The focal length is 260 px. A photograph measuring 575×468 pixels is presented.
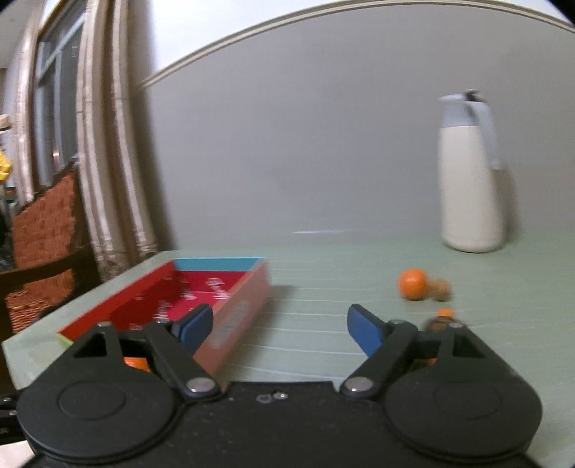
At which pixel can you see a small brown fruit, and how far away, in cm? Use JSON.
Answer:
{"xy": [441, 288], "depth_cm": 27.3}

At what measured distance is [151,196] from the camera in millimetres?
787

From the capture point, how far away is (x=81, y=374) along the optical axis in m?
0.049

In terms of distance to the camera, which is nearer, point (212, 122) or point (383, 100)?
point (383, 100)

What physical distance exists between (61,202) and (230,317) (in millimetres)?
1006

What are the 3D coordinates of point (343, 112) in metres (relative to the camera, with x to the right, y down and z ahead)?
(0.132, -0.280, 0.514)

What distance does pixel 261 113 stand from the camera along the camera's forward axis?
0.582 meters

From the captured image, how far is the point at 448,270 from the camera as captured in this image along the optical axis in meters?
0.347

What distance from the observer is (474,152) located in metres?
0.326

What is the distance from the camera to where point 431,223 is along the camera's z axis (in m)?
0.511

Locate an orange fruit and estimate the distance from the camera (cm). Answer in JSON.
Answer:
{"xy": [413, 284], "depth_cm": 28.8}

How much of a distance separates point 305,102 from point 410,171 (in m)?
0.273

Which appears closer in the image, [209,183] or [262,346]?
[262,346]

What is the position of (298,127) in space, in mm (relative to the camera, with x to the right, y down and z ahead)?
(38, -259, 561)

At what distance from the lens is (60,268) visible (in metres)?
0.627

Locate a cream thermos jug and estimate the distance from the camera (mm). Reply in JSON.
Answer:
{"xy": [471, 187], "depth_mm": 347}

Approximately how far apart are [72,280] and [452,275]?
3.561ft

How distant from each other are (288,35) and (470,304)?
25.47 inches

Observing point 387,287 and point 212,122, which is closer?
point 387,287

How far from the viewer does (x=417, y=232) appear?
52.8 cm

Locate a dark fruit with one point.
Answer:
[437,325]
